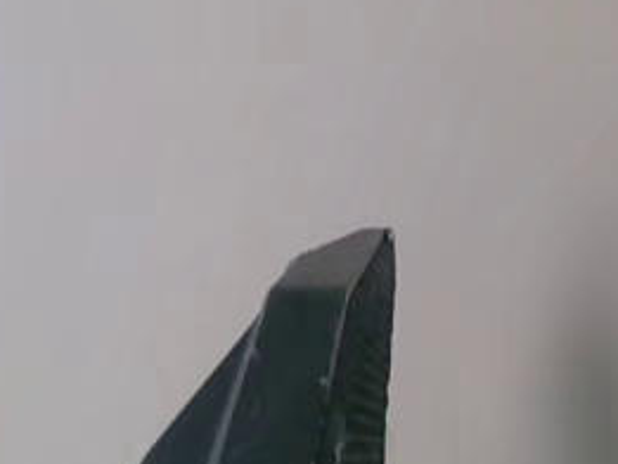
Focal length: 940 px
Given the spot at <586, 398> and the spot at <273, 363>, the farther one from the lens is the spot at <586, 398>.
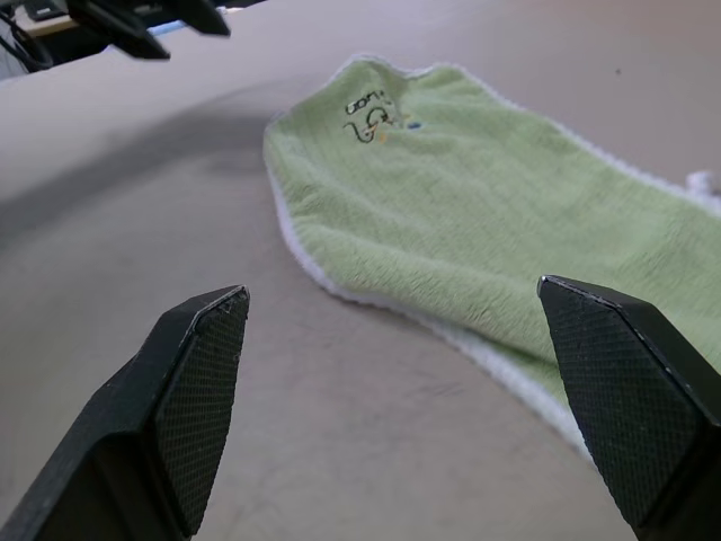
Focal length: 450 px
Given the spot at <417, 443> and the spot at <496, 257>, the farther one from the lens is the spot at <496, 257>.
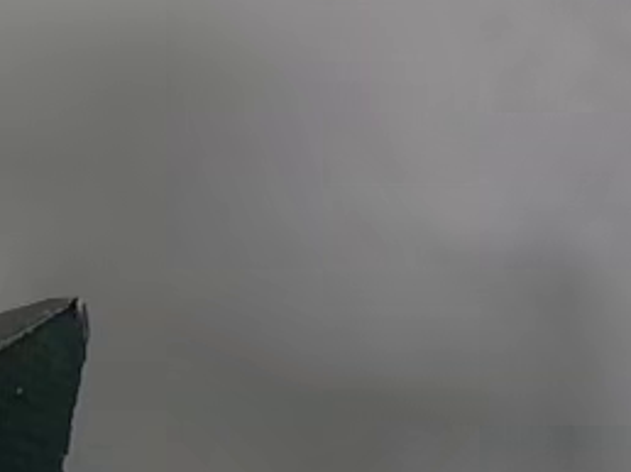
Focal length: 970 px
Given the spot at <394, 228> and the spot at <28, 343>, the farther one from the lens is the spot at <394, 228>.
